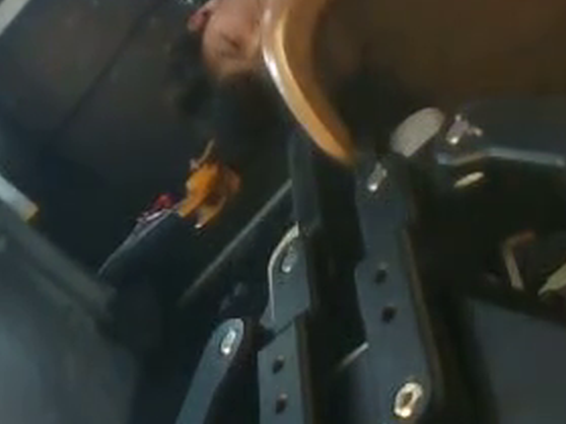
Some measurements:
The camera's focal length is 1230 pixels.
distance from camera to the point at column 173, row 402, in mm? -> 4363 millimeters
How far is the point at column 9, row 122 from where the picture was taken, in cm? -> 485.9 centimeters
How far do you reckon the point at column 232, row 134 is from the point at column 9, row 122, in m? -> 3.025 meters
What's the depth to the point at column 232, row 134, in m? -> 2.012 meters
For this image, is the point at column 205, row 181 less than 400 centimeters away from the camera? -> yes
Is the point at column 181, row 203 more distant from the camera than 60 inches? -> yes
